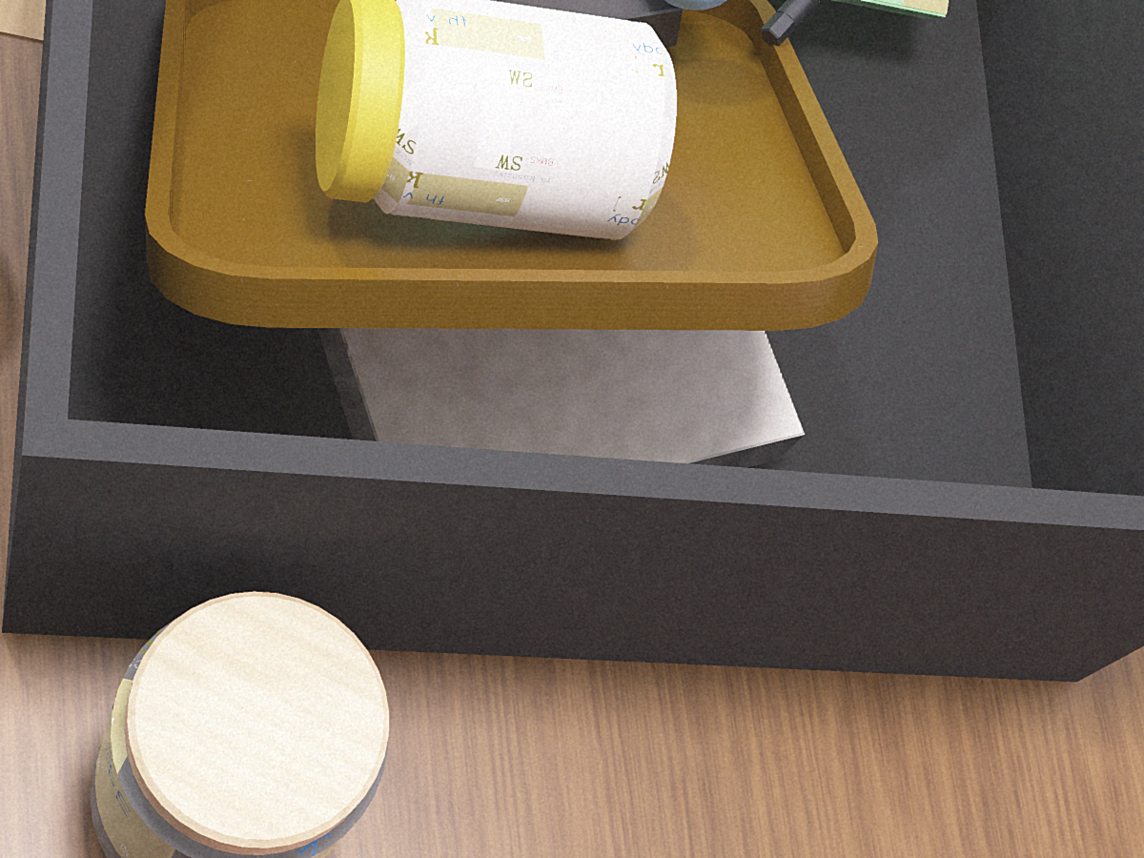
Depth of the spot at (351, 707) from the viewer? Answer in a sentence. -> Seen from the camera, the spot at (351, 707) lies at a depth of 24.8 in.
Please tell me the depth of the spot at (312, 592) as seen from the camera. Answer in a sentence. -> The spot at (312, 592) appears at a camera distance of 27.2 in.
I'd like to know which is nearer the camera: the jar near (495, 114) or the spot at (107, 404). Answer in a sentence. -> When the jar near (495, 114) and the spot at (107, 404) are compared by distance to the camera, the closer is the jar near (495, 114).
The spot at (112, 717) — depth? Answer in a sentence. -> The spot at (112, 717) sits 24.8 in from the camera.
Could you estimate how far the spot at (78, 255) is from the camera? Answer in a sentence. -> The distance between the lens and the spot at (78, 255) is 30.6 in.
How far off is the spot at (466, 93) from whoever took this picture? Answer in a sentence. -> The spot at (466, 93) appears at a camera distance of 24.9 in.
the depth at the spot at (329, 723)? Answer in a sentence. -> Looking through the camera, the spot at (329, 723) is about 24.7 in away.
